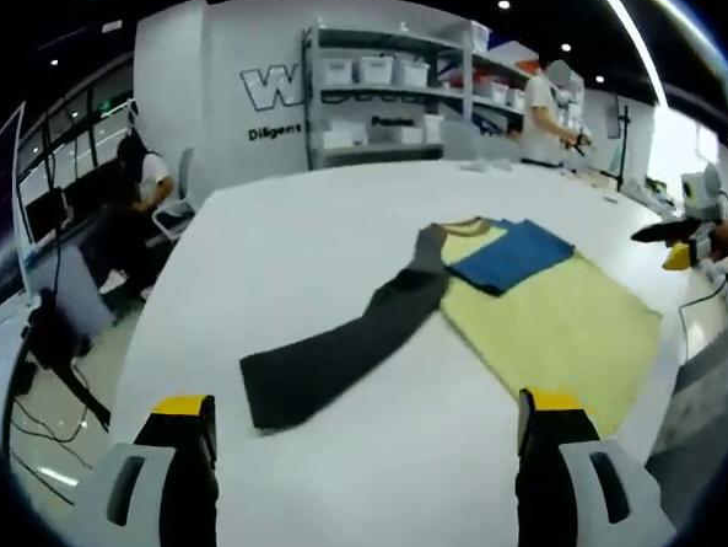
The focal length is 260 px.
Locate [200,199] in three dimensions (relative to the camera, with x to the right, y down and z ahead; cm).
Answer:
(-151.2, -68.3, 200.7)

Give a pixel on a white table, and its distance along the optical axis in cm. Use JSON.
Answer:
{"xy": [338, 229], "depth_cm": 48.5}

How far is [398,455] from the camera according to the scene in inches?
6.22

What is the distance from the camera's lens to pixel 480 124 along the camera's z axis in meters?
2.851

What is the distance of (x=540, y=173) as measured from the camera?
43.38 inches

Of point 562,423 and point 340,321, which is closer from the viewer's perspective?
point 562,423

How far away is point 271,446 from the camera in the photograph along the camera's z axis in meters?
0.162

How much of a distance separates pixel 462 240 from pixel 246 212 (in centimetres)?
52.1

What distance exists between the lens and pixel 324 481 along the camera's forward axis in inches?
5.55

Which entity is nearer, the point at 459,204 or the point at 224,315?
the point at 224,315

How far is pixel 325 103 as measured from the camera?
2.213 meters

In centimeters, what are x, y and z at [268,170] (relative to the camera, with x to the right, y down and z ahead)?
(-95.1, -102.2, 232.5)

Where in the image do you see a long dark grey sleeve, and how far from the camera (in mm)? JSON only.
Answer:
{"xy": [344, 344], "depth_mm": 246}

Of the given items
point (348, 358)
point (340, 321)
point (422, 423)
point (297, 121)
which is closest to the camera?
point (422, 423)

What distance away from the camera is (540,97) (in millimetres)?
1119

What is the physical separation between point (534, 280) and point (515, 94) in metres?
3.248

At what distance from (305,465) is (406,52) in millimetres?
3351

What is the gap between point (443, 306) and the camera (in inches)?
11.28

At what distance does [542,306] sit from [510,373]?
0.413ft
